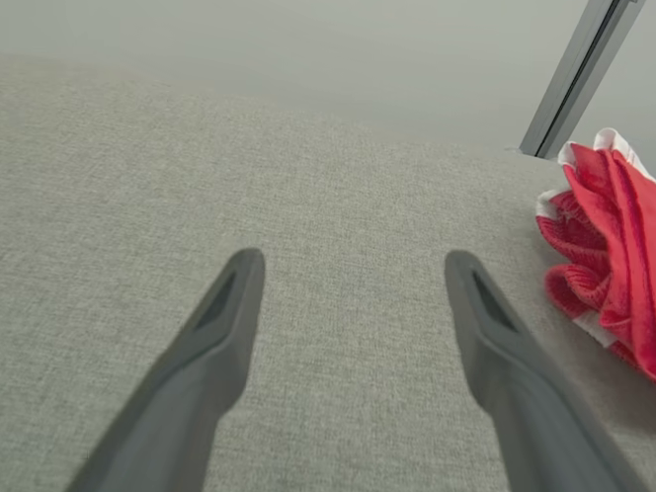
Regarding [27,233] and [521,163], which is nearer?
[27,233]

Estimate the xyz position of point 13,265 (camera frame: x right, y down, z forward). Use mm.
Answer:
(-134, 8, 217)

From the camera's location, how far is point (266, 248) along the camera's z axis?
24.5 cm

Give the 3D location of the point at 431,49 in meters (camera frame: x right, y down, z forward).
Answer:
(0.140, -0.266, 0.636)

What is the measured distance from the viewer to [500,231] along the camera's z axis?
0.937 feet

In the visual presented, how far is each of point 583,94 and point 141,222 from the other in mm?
634

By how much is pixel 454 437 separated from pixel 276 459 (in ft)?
0.22

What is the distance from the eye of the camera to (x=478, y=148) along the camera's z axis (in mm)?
399

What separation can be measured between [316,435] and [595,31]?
647mm

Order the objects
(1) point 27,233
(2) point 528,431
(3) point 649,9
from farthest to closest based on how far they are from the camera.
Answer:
(3) point 649,9, (1) point 27,233, (2) point 528,431

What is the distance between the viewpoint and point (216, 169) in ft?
0.96

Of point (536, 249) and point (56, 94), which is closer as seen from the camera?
point (536, 249)

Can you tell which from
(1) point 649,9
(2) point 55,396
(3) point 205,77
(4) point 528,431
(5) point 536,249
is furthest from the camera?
(3) point 205,77

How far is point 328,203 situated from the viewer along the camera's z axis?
28.3cm

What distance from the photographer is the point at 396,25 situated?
24.57 inches

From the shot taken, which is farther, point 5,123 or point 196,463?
point 5,123

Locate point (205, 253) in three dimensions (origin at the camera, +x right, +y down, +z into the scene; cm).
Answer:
(-5.7, 0.3, 23.6)

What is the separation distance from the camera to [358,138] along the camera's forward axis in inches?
14.28

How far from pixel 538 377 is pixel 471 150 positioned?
34.7 centimetres

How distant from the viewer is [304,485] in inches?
6.41

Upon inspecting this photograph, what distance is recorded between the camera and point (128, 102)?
1.155 ft

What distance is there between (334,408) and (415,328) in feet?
0.18

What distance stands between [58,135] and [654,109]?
2.365 feet
